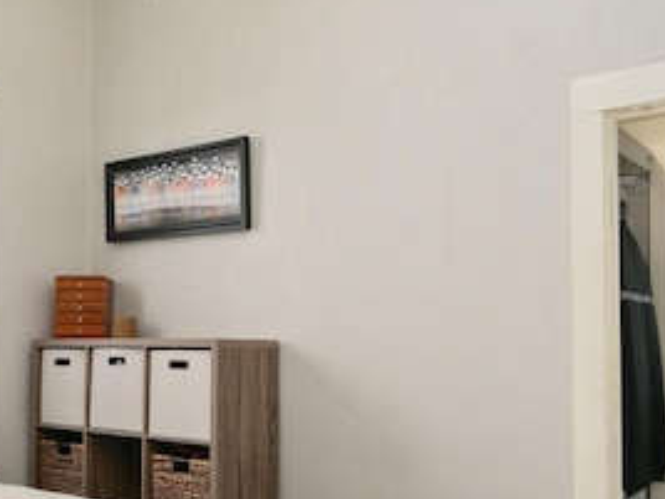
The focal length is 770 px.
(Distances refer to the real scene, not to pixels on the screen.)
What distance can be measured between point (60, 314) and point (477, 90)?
1972 mm

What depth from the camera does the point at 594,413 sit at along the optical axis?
2.44 m

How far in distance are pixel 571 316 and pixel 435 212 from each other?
594 mm

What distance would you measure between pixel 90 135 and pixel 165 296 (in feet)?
3.04

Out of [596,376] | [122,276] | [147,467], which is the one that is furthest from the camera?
[122,276]

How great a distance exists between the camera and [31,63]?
11.5ft

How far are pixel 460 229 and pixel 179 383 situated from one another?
1.17 meters

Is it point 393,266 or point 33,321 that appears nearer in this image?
point 393,266

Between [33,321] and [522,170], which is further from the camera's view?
[33,321]

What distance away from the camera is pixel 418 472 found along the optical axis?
274 centimetres

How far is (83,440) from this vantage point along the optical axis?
314 cm

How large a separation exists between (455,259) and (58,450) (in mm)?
1882

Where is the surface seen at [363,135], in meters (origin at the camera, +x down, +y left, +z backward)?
(-0.41, -0.10, -2.98)

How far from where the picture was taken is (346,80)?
3.05 meters

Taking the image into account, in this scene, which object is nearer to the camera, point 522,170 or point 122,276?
point 522,170

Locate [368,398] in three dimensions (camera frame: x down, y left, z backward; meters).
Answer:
(0.56, -0.13, -2.87)

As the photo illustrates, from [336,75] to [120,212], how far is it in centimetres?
121

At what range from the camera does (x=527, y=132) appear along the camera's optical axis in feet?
8.83

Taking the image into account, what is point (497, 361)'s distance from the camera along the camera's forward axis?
8.65 feet

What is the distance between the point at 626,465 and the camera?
2.99 metres

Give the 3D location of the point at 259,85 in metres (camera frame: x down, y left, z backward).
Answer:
(-0.65, 0.31, -3.26)

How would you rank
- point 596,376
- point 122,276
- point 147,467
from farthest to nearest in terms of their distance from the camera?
point 122,276, point 147,467, point 596,376

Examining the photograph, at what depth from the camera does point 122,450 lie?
3.25 meters
